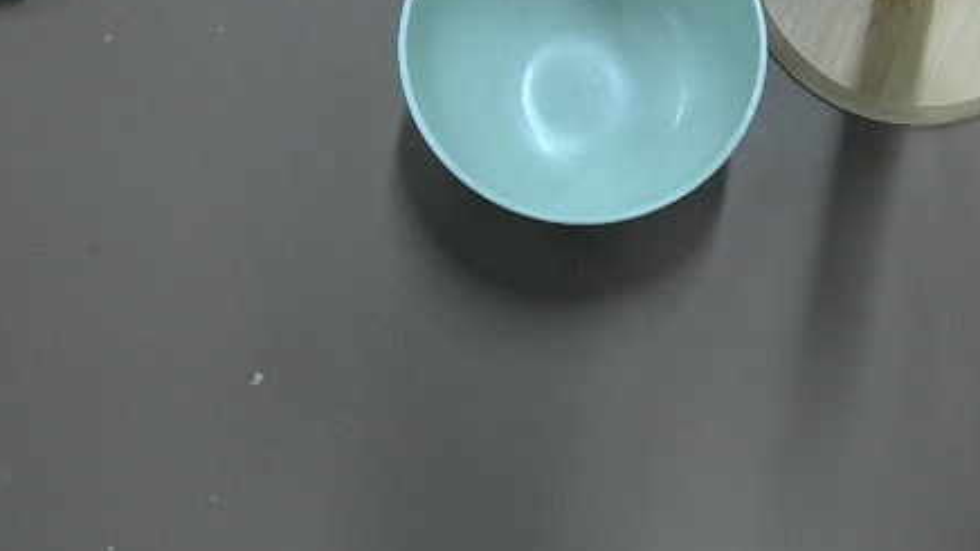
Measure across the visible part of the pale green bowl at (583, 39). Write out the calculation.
True size: about 13.3 cm
Opposite edges: (398, 49), (765, 49)
Size in the image = 765 - 398 = 367 px
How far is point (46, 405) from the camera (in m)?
0.408
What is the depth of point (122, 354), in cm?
41.2
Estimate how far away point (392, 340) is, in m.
0.416
